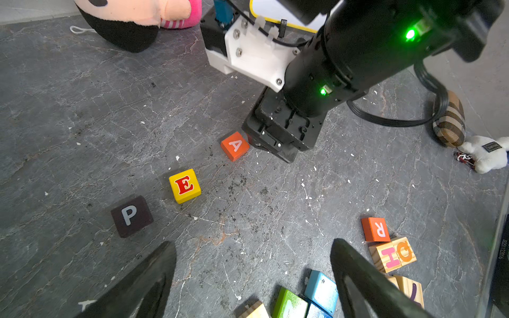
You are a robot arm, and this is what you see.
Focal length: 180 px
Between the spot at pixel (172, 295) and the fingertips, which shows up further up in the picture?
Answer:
In the picture, the fingertips appear further up.
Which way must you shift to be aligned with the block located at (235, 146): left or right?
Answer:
Left for the block located at (235, 146).
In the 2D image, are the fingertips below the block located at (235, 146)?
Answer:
Yes.
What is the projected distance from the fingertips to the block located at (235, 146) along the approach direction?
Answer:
Roughly 16.9 centimetres.
